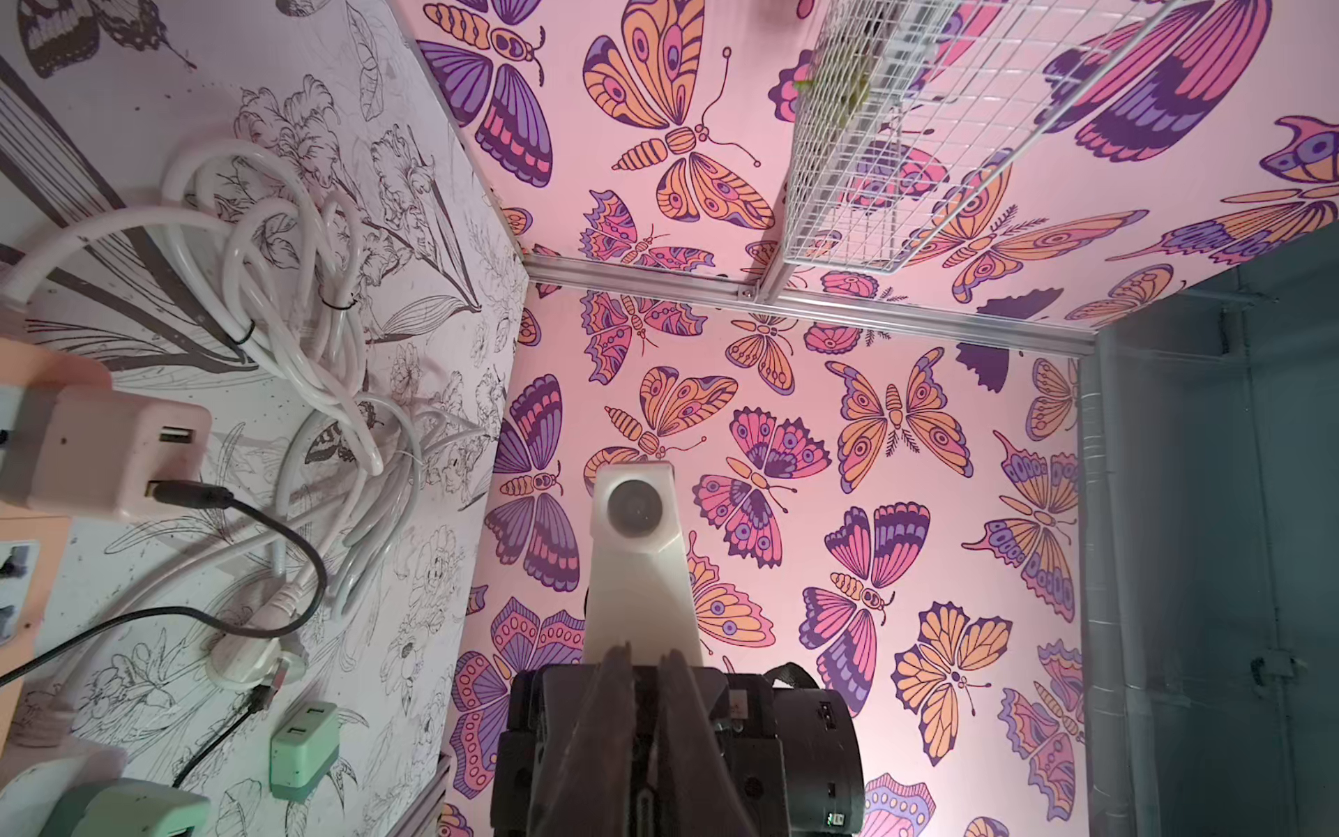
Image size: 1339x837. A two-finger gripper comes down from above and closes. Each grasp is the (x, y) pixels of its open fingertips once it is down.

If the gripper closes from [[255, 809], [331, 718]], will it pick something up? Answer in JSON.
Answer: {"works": true}

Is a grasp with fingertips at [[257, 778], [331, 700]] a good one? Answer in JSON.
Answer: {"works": true}

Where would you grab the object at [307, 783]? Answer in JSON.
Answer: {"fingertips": [[287, 807], [299, 703]]}

